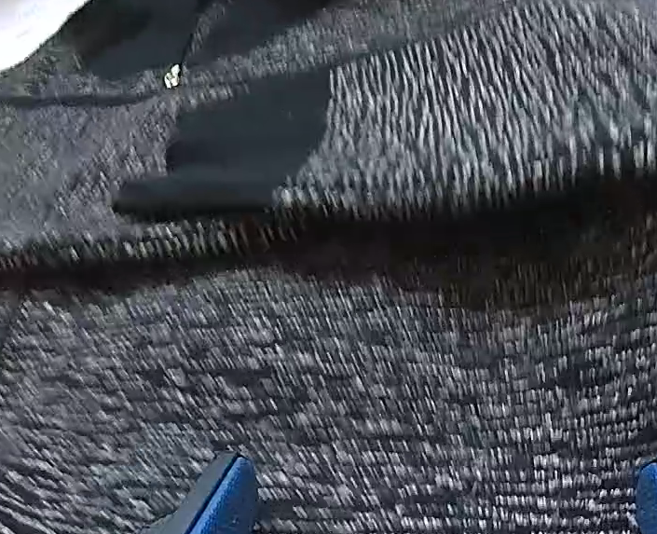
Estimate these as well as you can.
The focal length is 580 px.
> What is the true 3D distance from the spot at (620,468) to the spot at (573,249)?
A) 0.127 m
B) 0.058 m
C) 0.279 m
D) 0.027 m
B) 0.058 m
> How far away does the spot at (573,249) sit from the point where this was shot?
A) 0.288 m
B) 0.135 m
B) 0.135 m
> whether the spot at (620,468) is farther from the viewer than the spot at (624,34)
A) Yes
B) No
B) No
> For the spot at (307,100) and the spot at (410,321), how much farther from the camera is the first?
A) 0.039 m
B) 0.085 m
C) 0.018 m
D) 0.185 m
B) 0.085 m
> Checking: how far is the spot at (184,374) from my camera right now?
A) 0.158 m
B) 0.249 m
A) 0.158 m
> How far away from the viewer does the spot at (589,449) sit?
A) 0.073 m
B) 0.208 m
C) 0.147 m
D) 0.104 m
D) 0.104 m
